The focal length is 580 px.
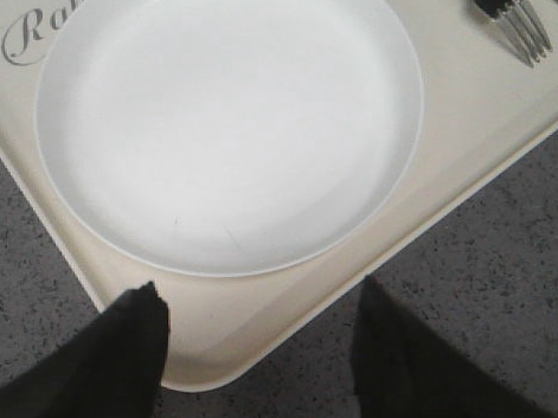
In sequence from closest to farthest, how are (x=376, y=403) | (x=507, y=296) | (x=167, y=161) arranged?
(x=376, y=403) < (x=507, y=296) < (x=167, y=161)

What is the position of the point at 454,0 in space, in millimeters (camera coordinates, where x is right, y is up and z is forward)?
(94, 112, 315)

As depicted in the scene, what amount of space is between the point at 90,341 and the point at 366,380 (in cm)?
5.2

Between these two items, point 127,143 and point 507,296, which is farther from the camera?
point 127,143

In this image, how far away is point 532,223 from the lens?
10.64 inches

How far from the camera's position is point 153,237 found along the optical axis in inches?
10.56

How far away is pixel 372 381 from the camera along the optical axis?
107 mm

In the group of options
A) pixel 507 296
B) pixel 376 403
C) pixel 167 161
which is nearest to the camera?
pixel 376 403

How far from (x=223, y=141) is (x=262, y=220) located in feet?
0.152

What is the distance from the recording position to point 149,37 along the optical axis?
31.0cm

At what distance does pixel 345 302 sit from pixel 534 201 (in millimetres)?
100

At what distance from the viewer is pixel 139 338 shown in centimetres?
10.5

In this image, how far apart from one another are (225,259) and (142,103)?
95 millimetres

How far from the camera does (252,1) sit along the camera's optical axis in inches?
12.49

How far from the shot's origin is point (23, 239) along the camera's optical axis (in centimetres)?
27.2

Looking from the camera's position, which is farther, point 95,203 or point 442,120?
point 442,120

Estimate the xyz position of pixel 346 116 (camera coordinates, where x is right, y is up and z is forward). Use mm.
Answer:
(34, 46, 291)

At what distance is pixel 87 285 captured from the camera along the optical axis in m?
0.252

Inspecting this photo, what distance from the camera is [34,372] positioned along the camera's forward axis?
8.3cm

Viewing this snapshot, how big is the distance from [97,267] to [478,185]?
17.8cm

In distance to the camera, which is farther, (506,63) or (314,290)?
(506,63)

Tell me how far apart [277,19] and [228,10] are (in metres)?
0.028

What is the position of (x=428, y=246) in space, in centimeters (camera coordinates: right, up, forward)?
(6.8, -1.7, 26.7)
